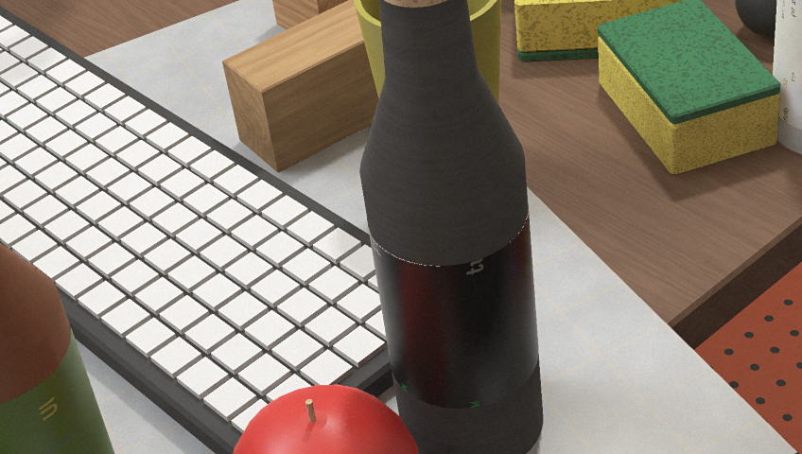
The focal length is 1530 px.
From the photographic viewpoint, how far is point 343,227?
723mm

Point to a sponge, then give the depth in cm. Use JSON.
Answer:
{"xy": [688, 85], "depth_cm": 73.9}

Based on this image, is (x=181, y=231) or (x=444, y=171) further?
(x=181, y=231)

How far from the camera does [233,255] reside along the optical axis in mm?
712

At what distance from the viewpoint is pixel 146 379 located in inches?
26.03

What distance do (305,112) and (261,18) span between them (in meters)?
0.144

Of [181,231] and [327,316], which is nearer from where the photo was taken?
[327,316]

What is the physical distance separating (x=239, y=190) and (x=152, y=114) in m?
0.087

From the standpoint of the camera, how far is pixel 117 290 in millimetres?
702

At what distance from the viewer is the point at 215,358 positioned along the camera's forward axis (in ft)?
2.179

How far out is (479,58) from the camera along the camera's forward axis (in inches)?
26.83

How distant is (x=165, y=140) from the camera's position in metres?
0.787

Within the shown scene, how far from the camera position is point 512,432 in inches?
23.98

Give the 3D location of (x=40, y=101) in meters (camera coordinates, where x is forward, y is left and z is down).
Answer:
(0.827, 0.196, -0.068)

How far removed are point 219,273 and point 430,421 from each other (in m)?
0.149

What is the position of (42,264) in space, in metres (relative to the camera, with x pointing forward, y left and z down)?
(0.722, 0.170, 0.018)

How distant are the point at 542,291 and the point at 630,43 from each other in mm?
153

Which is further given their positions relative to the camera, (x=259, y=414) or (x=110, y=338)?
(x=110, y=338)
